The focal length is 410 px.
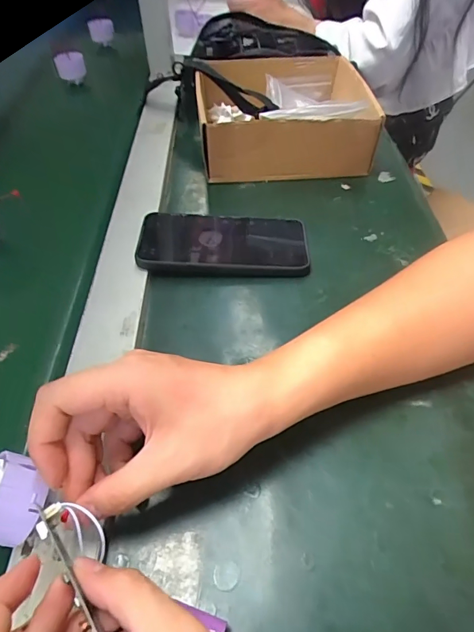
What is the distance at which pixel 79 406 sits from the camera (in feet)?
0.694

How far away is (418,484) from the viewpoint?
26.4 cm

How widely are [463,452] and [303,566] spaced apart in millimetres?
132

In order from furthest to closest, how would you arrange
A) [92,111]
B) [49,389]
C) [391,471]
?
1. [92,111]
2. [391,471]
3. [49,389]

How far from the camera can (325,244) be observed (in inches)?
16.68

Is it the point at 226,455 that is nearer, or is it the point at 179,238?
the point at 226,455

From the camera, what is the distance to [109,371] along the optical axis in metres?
0.213

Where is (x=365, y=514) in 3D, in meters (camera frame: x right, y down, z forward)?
(0.079, 0.121, 0.253)

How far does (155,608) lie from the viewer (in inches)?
7.01

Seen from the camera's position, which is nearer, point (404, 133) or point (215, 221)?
point (215, 221)

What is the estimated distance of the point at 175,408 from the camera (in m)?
0.219

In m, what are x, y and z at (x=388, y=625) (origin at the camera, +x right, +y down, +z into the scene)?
(0.079, 0.162, 0.217)

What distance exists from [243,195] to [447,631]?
422 mm

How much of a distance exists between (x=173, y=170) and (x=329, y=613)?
47.5 cm

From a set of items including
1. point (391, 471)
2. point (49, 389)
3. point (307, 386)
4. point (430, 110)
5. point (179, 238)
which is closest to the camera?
point (49, 389)

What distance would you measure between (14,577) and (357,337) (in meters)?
0.215

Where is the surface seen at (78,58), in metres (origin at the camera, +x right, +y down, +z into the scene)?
(-0.245, -0.398, 0.641)

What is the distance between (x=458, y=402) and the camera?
0.303 m

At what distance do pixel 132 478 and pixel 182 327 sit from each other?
0.510 feet

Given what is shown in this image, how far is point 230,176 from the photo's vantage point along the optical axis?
48.5 centimetres

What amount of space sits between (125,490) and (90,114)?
25.22 inches

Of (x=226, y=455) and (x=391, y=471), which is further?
(x=391, y=471)

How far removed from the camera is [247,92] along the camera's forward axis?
1.665 feet
